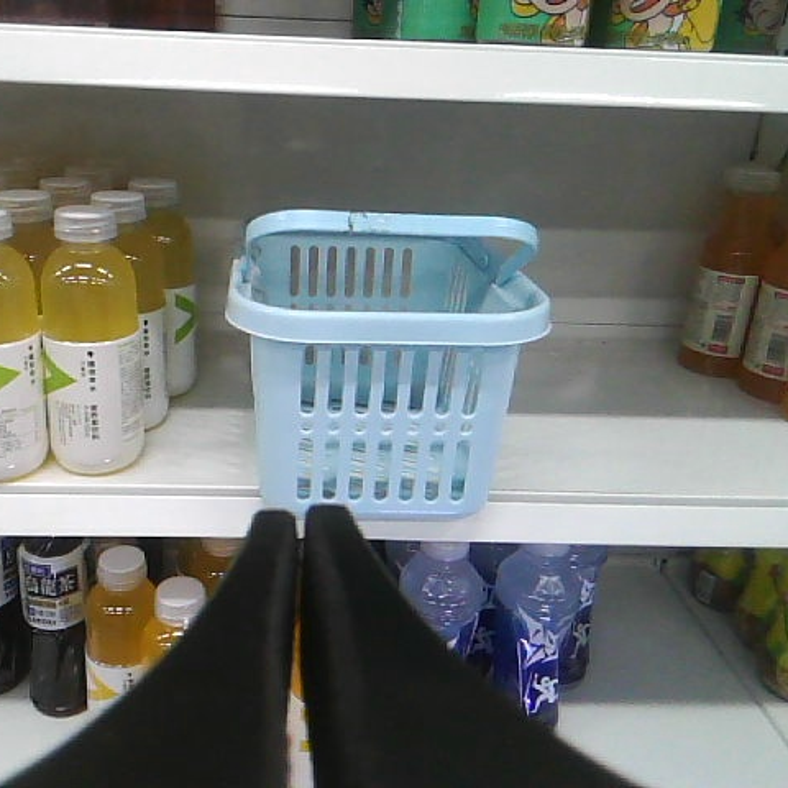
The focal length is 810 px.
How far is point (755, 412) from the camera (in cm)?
71.9
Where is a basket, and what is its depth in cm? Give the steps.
Location: (368, 427)
Edges: (382, 520), (390, 214)
Apparent size = √((390 - 382)² + (520 - 214)²) = 306 px
Real size ≈ 19.8 cm
Depth = focal length · real size / apparent size = 810 · 19.8 / 306 = 52.4 cm
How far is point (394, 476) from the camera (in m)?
0.52
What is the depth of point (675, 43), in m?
0.50
